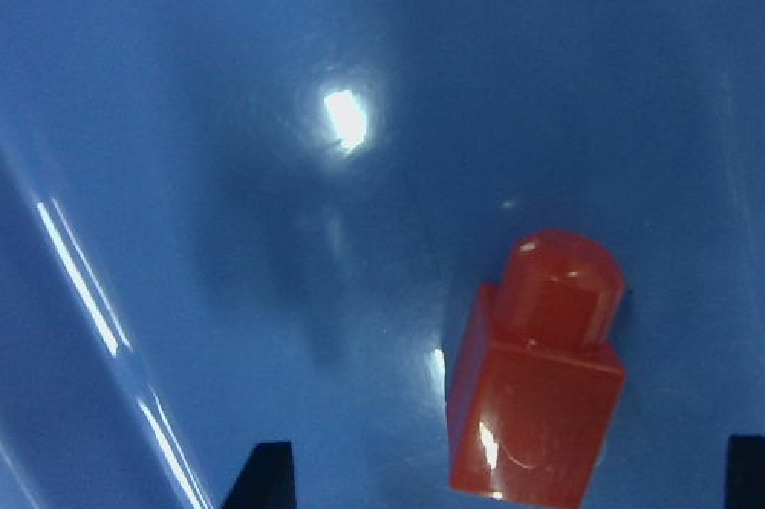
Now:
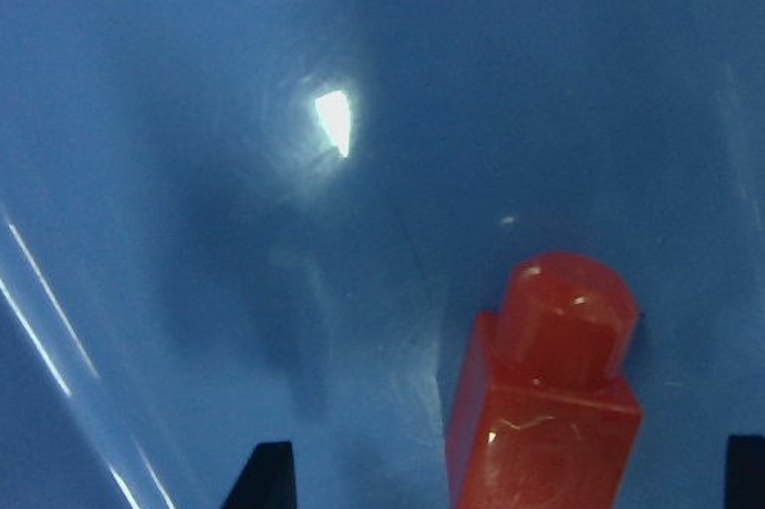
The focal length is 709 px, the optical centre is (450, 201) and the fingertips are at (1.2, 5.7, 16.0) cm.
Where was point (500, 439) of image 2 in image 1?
[497, 392]
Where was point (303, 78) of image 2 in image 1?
[333, 65]
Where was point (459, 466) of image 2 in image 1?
[459, 418]
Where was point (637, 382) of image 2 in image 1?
[622, 349]
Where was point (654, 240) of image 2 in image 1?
[643, 225]
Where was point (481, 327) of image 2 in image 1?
[482, 295]
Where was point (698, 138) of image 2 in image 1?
[688, 133]
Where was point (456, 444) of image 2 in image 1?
[457, 398]
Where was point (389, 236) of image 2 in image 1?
[403, 211]
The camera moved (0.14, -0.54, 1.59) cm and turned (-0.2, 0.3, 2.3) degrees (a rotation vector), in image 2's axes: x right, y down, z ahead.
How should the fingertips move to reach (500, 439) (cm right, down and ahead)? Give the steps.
In image 1: (497, 392)
Lens distortion: small
Corrected for the turn = (497, 392) rotated by (0.2, -0.3, -2.3) degrees = (501, 387)
Disparity in y = 387 - 439 = -52 px
Pixels from centre = 387 - 201 = 186 px
Depth = (focal length × move down - pixels from centre × move ahead) / disparity = (709 × (-0.54) - 186 × 1.59) / (-52) = (-382.86 - 295.74) / (-52) = -678.6 / (-52) = 13.1 cm
Right of the camera = (x - centre x) × depth / focal length = (500 - 450) × 13.1 / 709 = 0.9 cm
Down from the camera = (y - centre y) × depth / focal length = (439 - 201) × 13.1 / 709 = 4.4 cm
From the fingertips = (right, down, depth) - fingertips = (0.9, 4.4, 13.1) - (1.2, 5.7, 16.0) = (-0.3, -1.3, -2.9) cm
Between the fingers? maybe
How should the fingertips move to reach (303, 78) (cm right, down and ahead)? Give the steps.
In image 1: (333, 65)
Lens distortion: small
Corrected for the turn = (333, 65) rotated by (0.2, -0.3, -2.3) degrees = (324, 67)
Disparity in x = 324 - 303 = 21 px
Pixels from centre = 324 - 450 = -126 px
Depth = (focal length × move right - pixels from centre × move ahead) / disparity = (709 × 0.14 - (-126) × 1.59) / 21 = (99.26 - (-200.34)) / 21 = 299.6 / 21 = 14.3 cm
Right of the camera = (x - centre x) × depth / focal length = (303 - 450) × 14.3 / 709 = -3.0 cm
Down from the camera = (y - centre y) × depth / focal length = (78 - 201) × 14.3 / 709 = -2.5 cm
From the fingertips = (right, down, depth) - fingertips = (-3.0, -2.5, 14.3) - (1.2, 5.7, 16.0) = (-4.2, -8.2, -1.7) cm
Between the fingers? no
